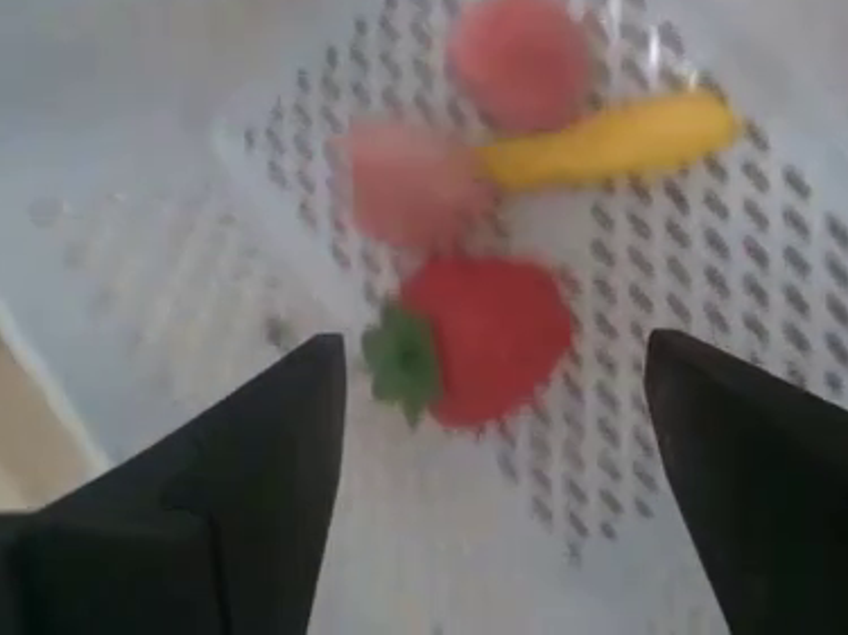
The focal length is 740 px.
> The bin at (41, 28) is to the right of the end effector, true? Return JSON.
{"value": false}
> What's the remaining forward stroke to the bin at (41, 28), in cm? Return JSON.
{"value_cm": 5}
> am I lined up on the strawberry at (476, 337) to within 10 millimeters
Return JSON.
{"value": false}
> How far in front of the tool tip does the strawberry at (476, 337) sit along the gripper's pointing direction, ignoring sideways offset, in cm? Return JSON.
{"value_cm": 5}
